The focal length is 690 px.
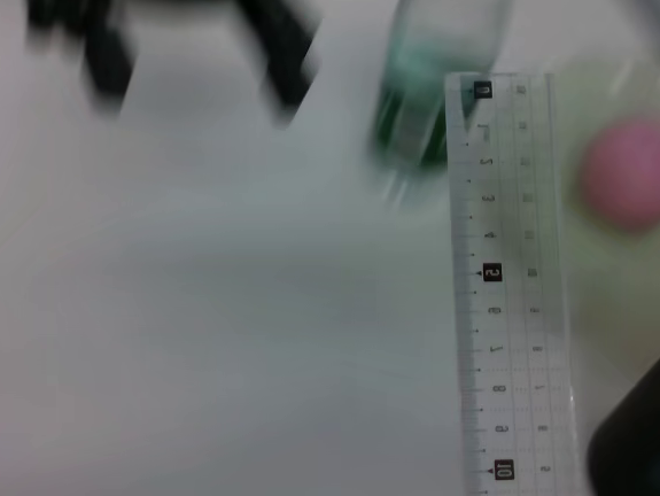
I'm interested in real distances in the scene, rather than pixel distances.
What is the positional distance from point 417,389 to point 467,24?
0.187m

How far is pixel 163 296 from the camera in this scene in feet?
1.249

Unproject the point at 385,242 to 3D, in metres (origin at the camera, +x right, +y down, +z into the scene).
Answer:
(0.034, -0.003, 0.421)

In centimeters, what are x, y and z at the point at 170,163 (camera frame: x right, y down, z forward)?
(-10.0, -5.3, 44.1)

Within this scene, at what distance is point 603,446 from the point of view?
0.330 m

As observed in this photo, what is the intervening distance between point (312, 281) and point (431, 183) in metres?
0.100

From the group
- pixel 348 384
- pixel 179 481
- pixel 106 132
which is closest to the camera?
pixel 179 481

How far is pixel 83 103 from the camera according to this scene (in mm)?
464

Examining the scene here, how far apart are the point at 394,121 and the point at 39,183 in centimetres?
21.2

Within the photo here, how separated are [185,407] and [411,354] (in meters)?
0.121

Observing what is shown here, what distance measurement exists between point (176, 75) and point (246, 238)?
151 millimetres

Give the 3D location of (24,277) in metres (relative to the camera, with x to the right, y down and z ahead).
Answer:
(-0.163, 0.016, 0.379)

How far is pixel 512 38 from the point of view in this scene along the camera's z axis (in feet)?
1.847

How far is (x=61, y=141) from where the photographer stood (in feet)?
1.448

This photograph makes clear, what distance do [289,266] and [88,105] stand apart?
0.592ft

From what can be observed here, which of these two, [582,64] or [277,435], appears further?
[582,64]

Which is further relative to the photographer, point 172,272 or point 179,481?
point 172,272

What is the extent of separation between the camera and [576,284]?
415mm

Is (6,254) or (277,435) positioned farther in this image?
(6,254)

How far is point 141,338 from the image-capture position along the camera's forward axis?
1.194 ft

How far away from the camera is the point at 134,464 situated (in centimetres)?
32.3

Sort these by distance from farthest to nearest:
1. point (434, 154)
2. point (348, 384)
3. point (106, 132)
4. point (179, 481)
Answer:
point (106, 132), point (434, 154), point (348, 384), point (179, 481)

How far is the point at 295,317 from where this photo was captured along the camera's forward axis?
0.381 m
